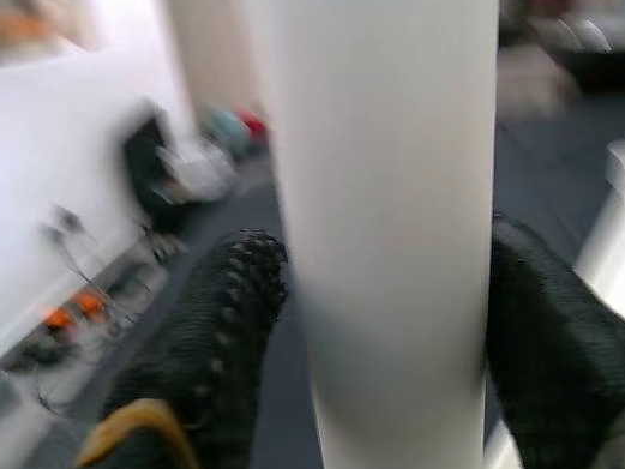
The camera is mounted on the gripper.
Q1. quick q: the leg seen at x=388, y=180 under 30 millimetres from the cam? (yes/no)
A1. No.

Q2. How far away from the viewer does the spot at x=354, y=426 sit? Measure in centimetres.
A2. Estimated at 8.6 centimetres.

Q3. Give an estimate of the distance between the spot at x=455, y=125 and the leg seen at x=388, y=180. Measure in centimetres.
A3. 1.2 centimetres

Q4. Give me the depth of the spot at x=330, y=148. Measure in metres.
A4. Close to 0.067 metres.

